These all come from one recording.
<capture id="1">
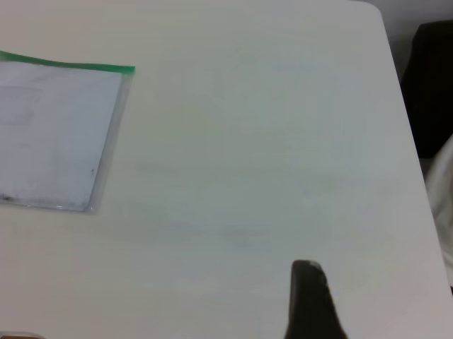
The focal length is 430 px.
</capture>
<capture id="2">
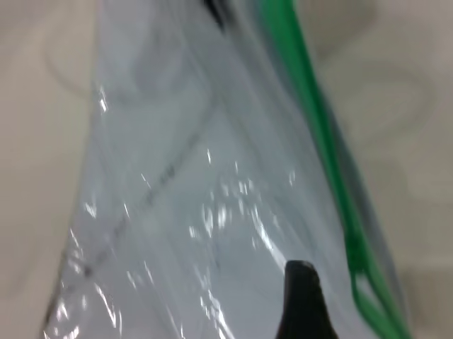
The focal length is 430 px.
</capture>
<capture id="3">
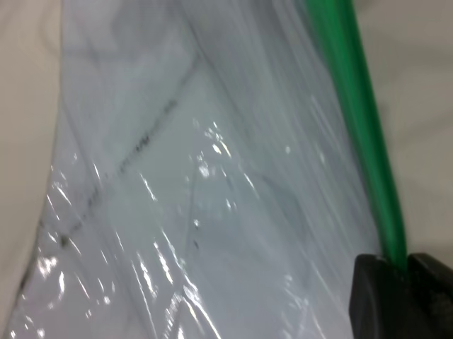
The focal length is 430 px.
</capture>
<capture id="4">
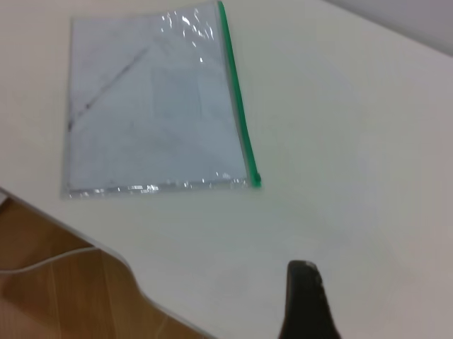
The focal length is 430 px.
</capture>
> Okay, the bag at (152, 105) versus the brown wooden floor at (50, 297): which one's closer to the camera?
bag
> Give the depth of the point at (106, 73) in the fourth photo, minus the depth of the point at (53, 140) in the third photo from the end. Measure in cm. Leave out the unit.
29.1
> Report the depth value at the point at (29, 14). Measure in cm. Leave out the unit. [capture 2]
35.3
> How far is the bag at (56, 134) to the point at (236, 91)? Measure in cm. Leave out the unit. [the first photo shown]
25.1
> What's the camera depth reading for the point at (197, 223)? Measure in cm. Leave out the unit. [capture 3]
23.3
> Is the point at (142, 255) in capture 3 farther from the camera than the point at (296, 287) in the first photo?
Yes.
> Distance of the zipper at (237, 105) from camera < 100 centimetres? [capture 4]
Yes.
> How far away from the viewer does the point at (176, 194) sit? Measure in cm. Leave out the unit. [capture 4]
52.1
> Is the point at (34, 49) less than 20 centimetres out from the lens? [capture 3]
No.
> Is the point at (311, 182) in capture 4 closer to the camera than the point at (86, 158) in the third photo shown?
No.
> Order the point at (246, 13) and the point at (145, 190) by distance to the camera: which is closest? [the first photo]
point at (145, 190)
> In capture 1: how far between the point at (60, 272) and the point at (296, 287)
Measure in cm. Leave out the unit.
41.4
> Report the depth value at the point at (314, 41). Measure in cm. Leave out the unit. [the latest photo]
69.4
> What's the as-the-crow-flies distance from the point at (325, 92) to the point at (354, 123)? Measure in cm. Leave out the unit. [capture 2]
2.6
